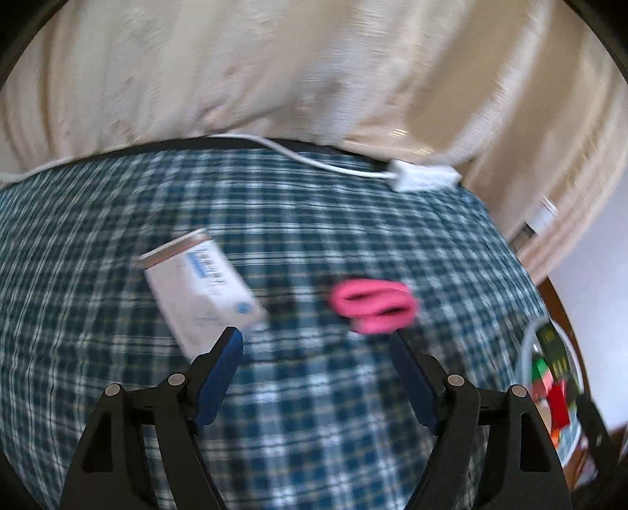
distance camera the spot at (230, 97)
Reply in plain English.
I'd say 0.281 meters.

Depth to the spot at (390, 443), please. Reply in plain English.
The camera is 0.139 meters from the spot at (390, 443).

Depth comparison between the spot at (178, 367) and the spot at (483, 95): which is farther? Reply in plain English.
the spot at (483, 95)

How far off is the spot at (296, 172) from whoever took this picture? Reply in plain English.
The depth is 0.323 meters.

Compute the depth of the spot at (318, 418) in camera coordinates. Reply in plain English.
Approximately 0.144 meters.

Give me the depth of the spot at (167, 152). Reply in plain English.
0.296 meters, roughly.

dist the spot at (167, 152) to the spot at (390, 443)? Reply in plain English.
My estimate is 0.451 meters.

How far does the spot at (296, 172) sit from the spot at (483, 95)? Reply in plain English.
I'd say 0.316 meters.

